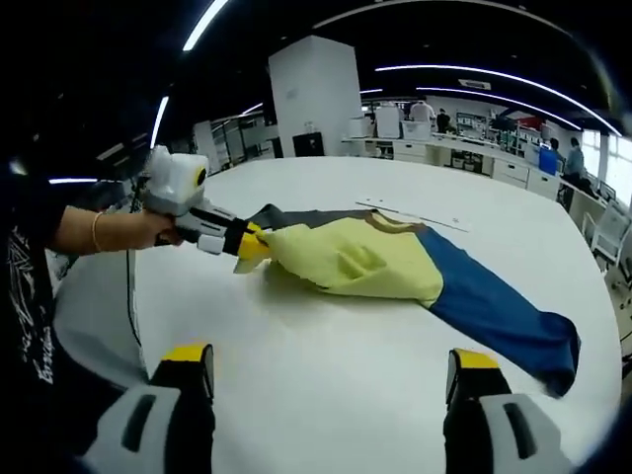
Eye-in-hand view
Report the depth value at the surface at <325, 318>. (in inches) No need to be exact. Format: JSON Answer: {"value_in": 10}
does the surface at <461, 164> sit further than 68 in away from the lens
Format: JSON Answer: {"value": true}
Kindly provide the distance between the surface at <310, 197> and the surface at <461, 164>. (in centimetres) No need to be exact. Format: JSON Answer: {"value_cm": 448}
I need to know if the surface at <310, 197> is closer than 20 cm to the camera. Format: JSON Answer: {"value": false}
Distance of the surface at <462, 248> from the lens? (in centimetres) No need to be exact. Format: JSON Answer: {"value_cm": 32}
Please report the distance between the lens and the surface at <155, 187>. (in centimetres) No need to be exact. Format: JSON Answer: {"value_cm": 16}
